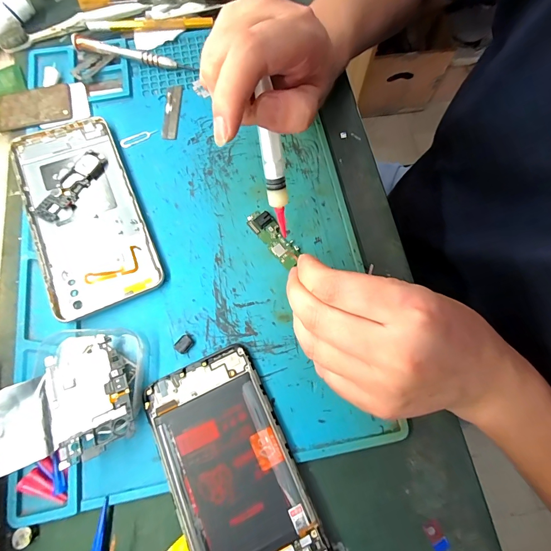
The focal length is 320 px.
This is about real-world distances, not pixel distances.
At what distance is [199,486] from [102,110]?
0.995 feet

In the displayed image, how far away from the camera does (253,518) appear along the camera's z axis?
19.3 cm

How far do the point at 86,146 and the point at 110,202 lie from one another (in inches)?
2.22

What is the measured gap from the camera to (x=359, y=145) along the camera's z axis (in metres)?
0.27

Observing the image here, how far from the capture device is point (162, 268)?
0.790 feet

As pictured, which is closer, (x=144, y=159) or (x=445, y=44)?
(x=144, y=159)

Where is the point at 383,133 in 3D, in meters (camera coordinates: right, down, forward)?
(0.402, -0.528, 1.168)

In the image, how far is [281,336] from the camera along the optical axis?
0.745 ft

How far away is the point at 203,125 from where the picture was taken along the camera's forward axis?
0.28 metres

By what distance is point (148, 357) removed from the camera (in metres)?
0.22

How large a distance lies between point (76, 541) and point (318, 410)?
0.533 feet

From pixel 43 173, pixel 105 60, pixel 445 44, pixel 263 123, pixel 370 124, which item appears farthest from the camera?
pixel 370 124

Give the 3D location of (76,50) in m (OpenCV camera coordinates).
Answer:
(-0.185, -0.210, 0.295)

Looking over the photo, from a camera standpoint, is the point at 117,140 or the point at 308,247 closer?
the point at 308,247

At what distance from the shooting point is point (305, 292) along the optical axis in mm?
185

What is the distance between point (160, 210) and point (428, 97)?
1.21 m

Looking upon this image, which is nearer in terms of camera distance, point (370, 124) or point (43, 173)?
point (43, 173)

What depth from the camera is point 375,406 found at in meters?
0.17

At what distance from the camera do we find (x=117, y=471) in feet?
0.68

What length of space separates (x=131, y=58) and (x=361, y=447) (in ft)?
1.21

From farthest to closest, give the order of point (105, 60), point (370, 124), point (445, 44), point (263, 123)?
1. point (370, 124)
2. point (445, 44)
3. point (105, 60)
4. point (263, 123)

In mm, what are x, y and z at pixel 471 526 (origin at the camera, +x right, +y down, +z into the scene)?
(120, 152, 199)

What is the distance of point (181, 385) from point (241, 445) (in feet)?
0.18
